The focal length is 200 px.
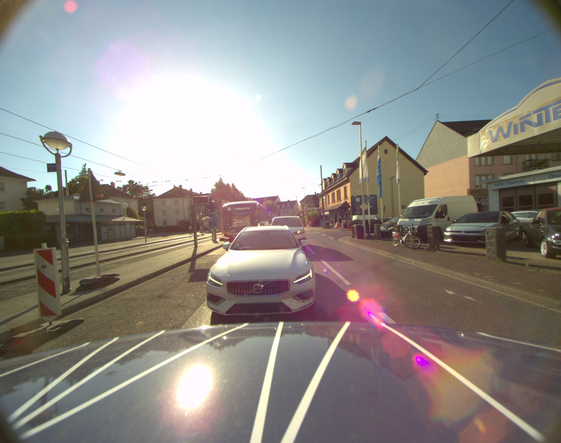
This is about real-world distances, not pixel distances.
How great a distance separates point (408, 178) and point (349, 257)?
88.5ft

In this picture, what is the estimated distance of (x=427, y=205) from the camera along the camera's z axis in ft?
36.7

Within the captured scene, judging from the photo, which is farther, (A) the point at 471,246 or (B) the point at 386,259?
(A) the point at 471,246

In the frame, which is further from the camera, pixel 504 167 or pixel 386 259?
pixel 504 167

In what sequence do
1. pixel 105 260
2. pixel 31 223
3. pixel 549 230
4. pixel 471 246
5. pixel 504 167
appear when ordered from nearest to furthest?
pixel 549 230, pixel 471 246, pixel 105 260, pixel 31 223, pixel 504 167

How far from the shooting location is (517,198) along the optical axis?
16.8 meters

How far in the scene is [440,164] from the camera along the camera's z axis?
34103mm

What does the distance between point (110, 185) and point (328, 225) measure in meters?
66.3

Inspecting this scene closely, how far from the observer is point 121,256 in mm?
11282

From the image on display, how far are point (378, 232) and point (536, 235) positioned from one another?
6723mm

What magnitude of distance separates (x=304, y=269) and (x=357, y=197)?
27752mm

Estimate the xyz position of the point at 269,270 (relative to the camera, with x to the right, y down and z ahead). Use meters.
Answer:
(-0.20, 0.77, 3.25)

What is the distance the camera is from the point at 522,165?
29051mm

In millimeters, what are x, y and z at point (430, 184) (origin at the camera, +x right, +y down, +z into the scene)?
(27686, -7195, 36543)

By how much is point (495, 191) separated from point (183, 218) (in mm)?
63579

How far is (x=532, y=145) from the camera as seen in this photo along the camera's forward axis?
6.97 m

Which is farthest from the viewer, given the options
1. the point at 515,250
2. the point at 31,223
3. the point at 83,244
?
the point at 83,244

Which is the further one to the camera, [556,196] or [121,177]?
[556,196]

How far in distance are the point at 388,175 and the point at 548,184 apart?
16.4m

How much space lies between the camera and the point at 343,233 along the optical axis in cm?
2186

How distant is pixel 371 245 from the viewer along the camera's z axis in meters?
11.7

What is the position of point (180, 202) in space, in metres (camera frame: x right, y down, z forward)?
(-30.11, -6.36, 58.82)

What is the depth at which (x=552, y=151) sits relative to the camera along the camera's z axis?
7.47 meters
